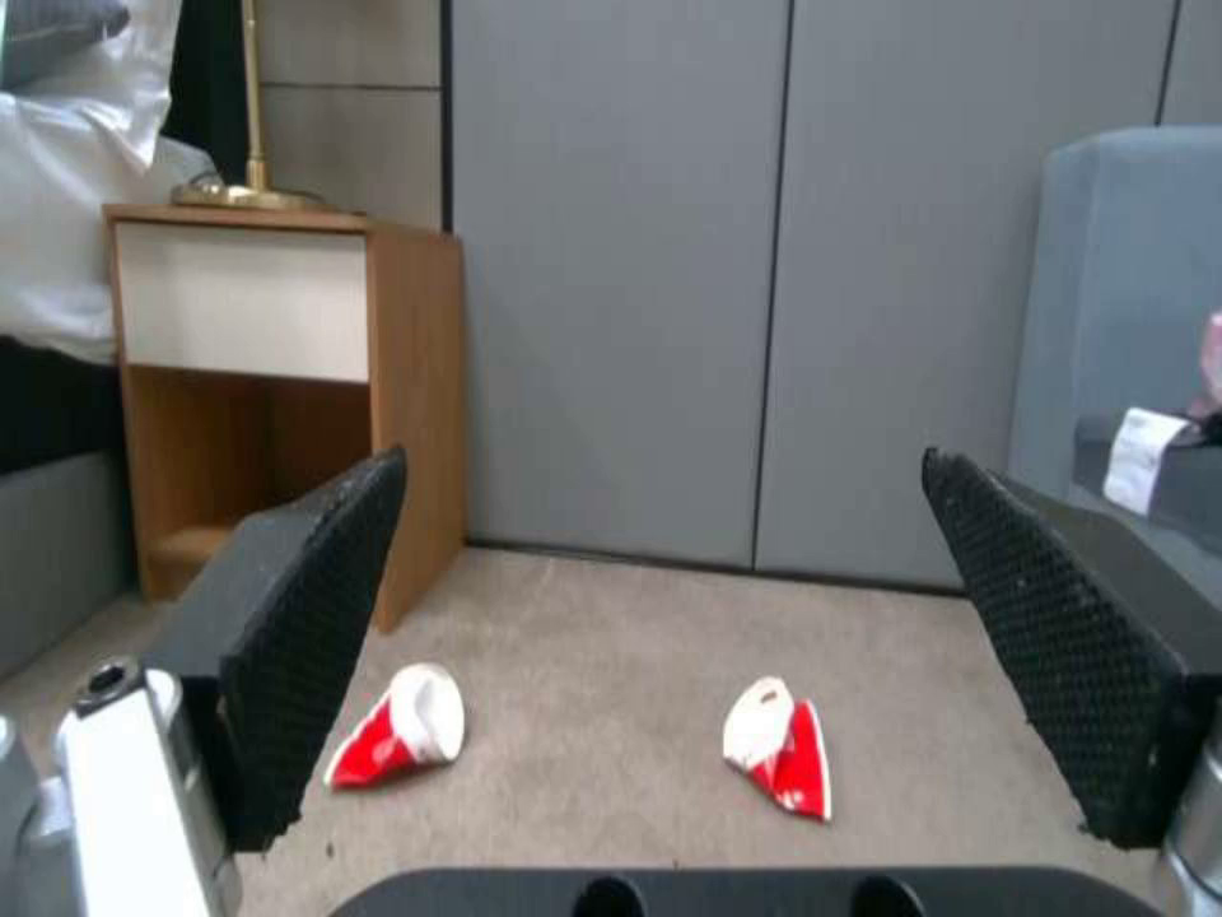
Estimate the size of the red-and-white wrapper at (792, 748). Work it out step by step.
Real span ≈ 9.8 cm
Endpoints: (759, 787), (819, 719)
Span in the image = √((819 - 759)² + (787 - 719)²) = 91 px
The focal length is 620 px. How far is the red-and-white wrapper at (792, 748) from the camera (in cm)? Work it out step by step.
Distance = focal length · real span / span in the image = 620 · 9.8 / 91 = 66.8 cm
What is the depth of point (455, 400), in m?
1.113
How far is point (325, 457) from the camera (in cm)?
117.9
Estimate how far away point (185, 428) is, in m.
0.968
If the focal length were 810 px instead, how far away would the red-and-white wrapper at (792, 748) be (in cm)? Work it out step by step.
Distance = focal length · real span / span in the image = 810 · 9.8 / 91 = 87.2 cm
